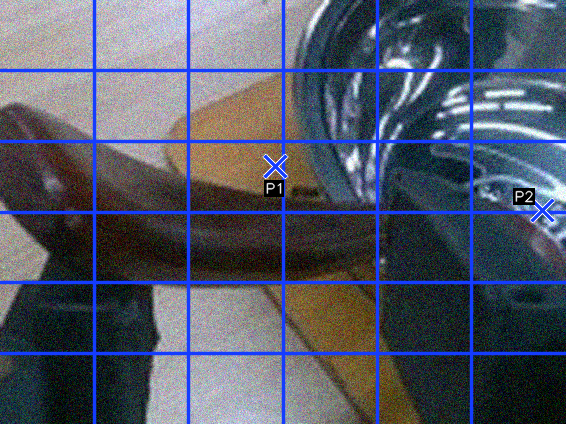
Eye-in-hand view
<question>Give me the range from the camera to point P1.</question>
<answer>I'd say 228mm.</answer>
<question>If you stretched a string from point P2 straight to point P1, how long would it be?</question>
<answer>That's roughly 73mm.</answer>
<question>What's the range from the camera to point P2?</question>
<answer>I'd estimate 221mm.</answer>
